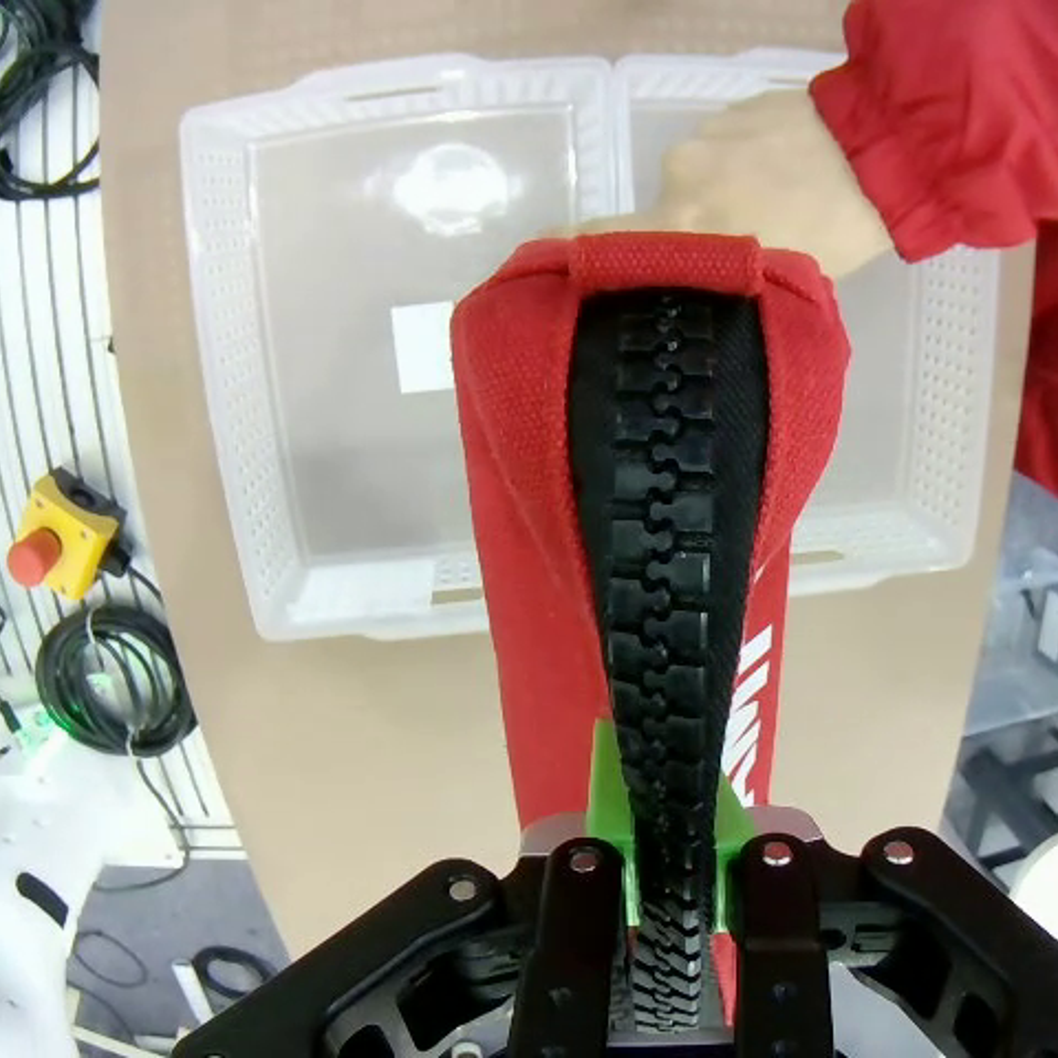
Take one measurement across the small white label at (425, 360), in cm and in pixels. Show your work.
Physical size ~ 5.0 cm
Edges: (421, 305), (428, 391)
Size in the image = sqrt((428 - 421)**2 + (391 - 305)**2) = 86 px
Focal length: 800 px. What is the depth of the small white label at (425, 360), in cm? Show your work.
Distance = focal length * physical size / size in the image = 800 * 5.0 / 86 = 46.5 cm
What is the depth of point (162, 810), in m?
0.657
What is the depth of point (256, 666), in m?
0.496
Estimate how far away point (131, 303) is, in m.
0.392
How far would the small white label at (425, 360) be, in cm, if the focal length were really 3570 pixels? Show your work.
Distance = focal length * physical size / size in the image = 3570 * 5.0 / 86 = 207.6 cm
